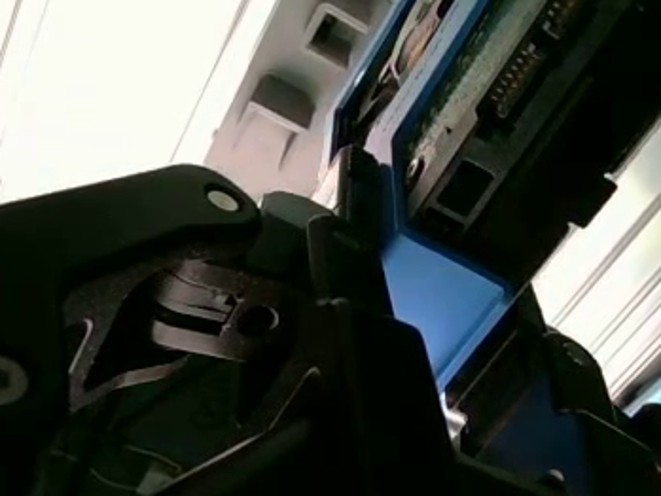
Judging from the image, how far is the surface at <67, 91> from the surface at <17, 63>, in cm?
I'd say 3.3 centimeters.
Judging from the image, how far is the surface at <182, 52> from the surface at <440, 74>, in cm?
I'd say 34.2 centimeters.
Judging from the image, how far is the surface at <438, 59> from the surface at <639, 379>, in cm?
I'd say 48.8 centimeters.
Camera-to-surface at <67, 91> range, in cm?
Approximately 48.3 centimeters.
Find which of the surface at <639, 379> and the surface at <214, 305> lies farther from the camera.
The farther one is the surface at <639, 379>.
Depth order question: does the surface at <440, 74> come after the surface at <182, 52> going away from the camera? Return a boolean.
false
